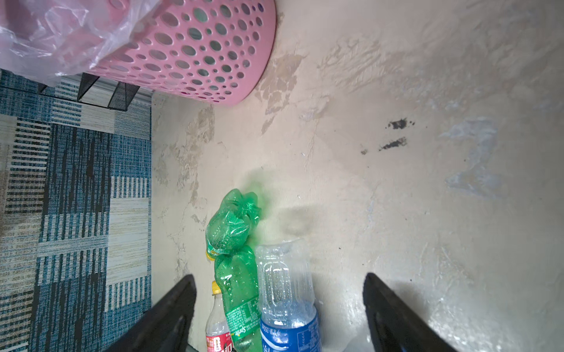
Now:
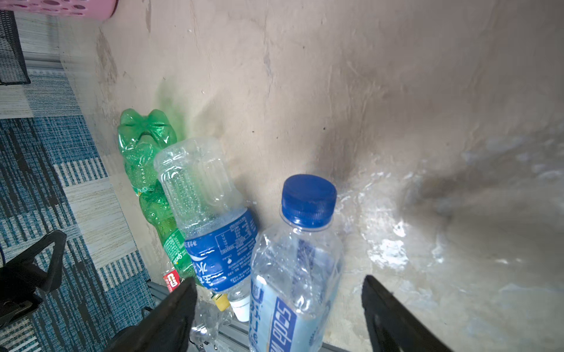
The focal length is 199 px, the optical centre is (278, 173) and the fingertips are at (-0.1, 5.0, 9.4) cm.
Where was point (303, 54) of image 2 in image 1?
[404, 223]
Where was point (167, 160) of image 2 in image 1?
[273, 255]
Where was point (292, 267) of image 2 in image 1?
out of view
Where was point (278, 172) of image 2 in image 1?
[356, 290]
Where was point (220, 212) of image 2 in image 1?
[303, 310]
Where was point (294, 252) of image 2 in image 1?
out of view
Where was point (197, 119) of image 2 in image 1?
[284, 211]
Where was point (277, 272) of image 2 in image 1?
out of view
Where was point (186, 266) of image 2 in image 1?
[246, 340]
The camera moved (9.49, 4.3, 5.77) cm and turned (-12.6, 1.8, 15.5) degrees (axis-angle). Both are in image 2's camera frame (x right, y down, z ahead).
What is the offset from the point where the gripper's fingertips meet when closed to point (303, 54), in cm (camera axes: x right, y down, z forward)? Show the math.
Same point in image 1: (404, 223)
Lens distortion: small
Without the rotation = (404, 223) rotated by (12.6, -1.8, -15.5) degrees = (397, 145)
Parallax in x = 397 - 303 = 94 px
Pixels from centre = 397 - 278 = 119 px
Depth = (focal length * move right - pixels from centre * move ahead) / parallax = (199 * 9.49 - 119 * 5.77) / 94 = (1888.51 - 686.63) / 94 = 1201.88 / 94 = 12.8 cm
Right of the camera ~ 1.6 cm
Down from the camera ~ -7.2 cm
Offset = (right, down, depth) - fingertips = (1.6, -7.2, 12.8) - (-0.1, 5.0, 9.4) = (1.7, -12.2, 3.4) cm
Between the fingers? no
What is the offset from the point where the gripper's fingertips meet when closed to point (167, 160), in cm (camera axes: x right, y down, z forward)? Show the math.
Same point in image 1: (273, 255)
Lens distortion: small
Without the rotation = (273, 255) rotated by (12.6, -1.8, -15.5) degrees = (282, 207)
Parallax in x = 282 - 167 = 115 px
Pixels from centre = 282 - 278 = 4 px
Depth = (focal length * move right - pixels from centre * move ahead) / parallax = (199 * 9.49 - 4 * 5.77) / 115 = (1888.51 - 23.08) / 115 = 1865.43 / 115 = 16.2 cm
Right of the camera = (x - centre x) * depth / focal length = (167 - 278) * 16.2 / 199 = -9.0 cm
Down from the camera = (y - centre y) * depth / focal length = (160 - 173) * 16.2 / 199 = -1.1 cm
Offset = (right, down, depth) - fingertips = (-9.0, -1.1, 16.2) - (-0.1, 5.0, 9.4) = (-8.9, -6.1, 6.8) cm
Between the fingers? no
